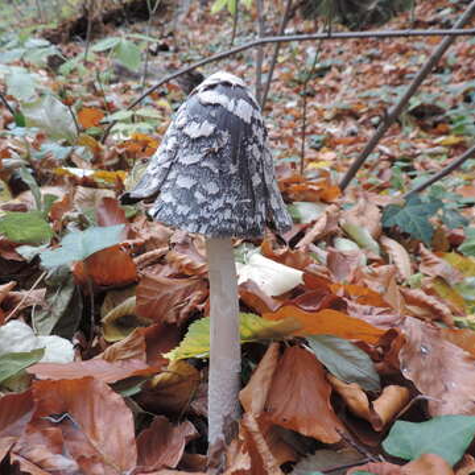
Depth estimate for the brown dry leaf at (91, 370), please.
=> That's 31.9 cm.
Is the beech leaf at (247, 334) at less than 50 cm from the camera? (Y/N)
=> Y
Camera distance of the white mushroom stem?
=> Around 30.2 cm.
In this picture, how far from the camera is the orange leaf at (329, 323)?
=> Close to 32.2 cm.
